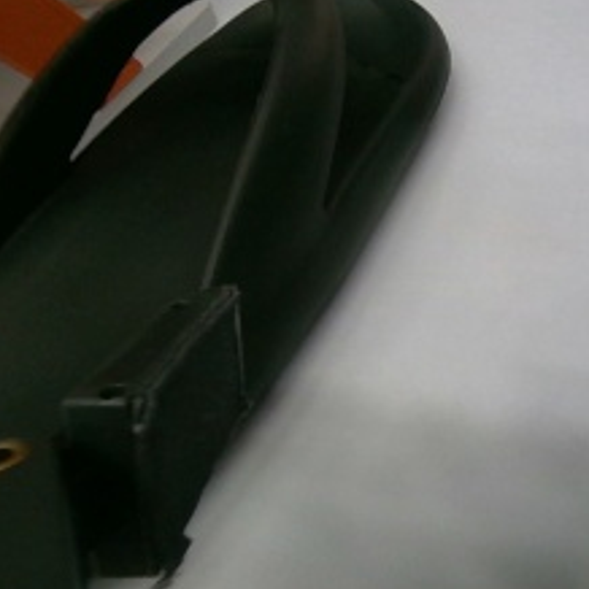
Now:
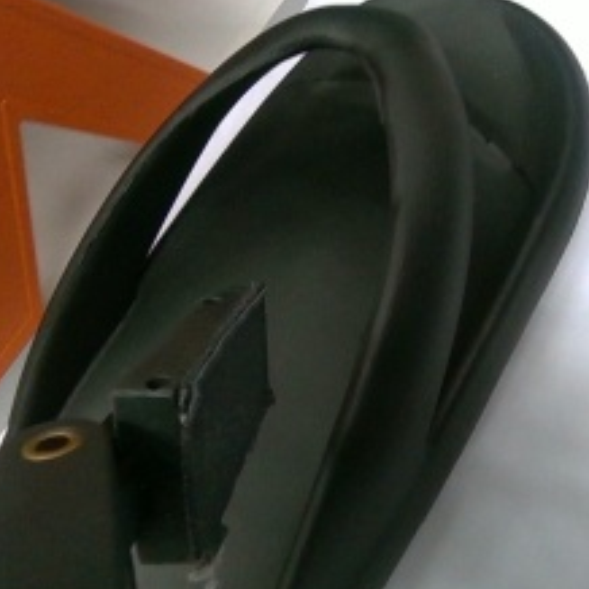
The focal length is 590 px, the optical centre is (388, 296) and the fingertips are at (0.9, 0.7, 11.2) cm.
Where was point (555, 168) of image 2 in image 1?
[414, 69]
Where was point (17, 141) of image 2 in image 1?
out of view
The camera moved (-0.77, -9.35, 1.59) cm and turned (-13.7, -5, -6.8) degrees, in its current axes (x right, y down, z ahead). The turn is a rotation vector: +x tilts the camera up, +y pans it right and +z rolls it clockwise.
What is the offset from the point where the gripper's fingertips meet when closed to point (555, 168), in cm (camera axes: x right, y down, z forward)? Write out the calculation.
Same point in image 1: (414, 69)
Lens distortion: small
Corrected for the turn = (414, 69) rotated by (13.7, 5, 6.8) degrees = (513, -108)
Disparity in y = -108 - 168 = -276 px
Pixels from centre = -108 - 296 = -404 px
Depth = (focal length × move down - pixels from centre × move ahead) / disparity = (590 × (-9.35) - (-404) × 1.59) / (-276) = (-5516.5 - (-642.36)) / (-276) = -4874.14 / (-276) = 17.7 cm
Right of the camera = (x - centre x) × depth / focal length = (555 - 388) × 17.7 / 590 = 5.0 cm
Down from the camera = (y - centre y) × depth / focal length = (168 - 296) × 17.7 / 590 = -3.8 cm
Offset = (right, down, depth) - fingertips = (5.0, -3.8, 17.7) - (0.9, 0.7, 11.2) = (4.1, -4.5, 6.5) cm
Is that point where the fingertips would close? no
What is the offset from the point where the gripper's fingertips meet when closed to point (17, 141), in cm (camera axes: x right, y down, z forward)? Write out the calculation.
Same point in image 1: out of view, so can't triangulate
Estimated depth ≈ 15.3 cm
Right of the camera = (x - centre x) × depth / focal length = (17 - 388) × 15.3 / 590 = -9.6 cm
Down from the camera = (y - centre y) × depth / focal length = (141 - 296) × 15.3 / 590 = -4.0 cm
Offset = (right, down, depth) - fingertips = (-9.6, -4.0, 15.3) - (0.9, 0.7, 11.2) = (-10.5, -4.7, 4.1) cm
Is that point where the fingertips would close? no
